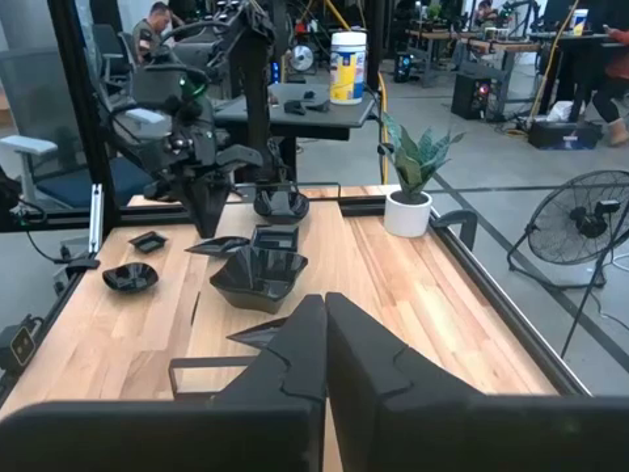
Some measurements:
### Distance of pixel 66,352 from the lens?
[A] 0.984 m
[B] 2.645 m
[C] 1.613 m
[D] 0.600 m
D

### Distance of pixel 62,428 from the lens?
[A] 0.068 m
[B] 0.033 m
B

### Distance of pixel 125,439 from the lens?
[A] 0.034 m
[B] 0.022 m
A

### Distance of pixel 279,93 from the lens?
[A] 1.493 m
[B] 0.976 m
A

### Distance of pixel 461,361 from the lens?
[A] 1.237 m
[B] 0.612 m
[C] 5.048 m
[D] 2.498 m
B

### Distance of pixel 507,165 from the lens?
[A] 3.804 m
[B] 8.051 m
A

